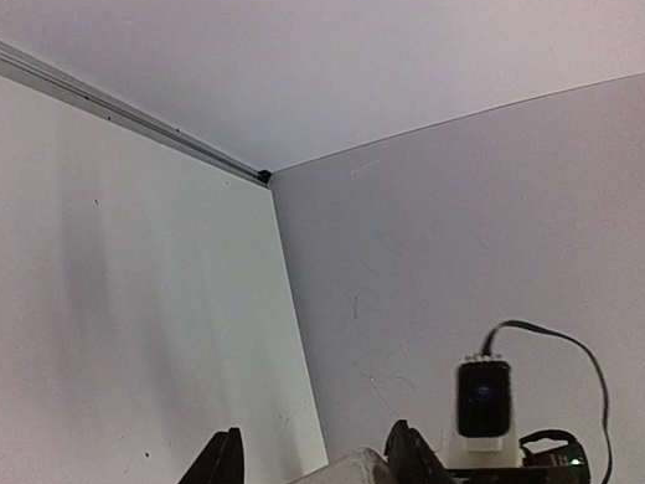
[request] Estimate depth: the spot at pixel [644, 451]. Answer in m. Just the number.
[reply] 0.593
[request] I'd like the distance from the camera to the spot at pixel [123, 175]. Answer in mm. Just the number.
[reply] 425
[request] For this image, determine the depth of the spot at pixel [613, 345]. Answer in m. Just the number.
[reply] 0.644
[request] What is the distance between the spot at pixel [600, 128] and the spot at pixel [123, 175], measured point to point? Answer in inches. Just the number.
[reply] 32.3
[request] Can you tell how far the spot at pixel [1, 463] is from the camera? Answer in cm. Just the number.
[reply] 20.8
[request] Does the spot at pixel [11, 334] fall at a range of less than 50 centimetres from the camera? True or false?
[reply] true
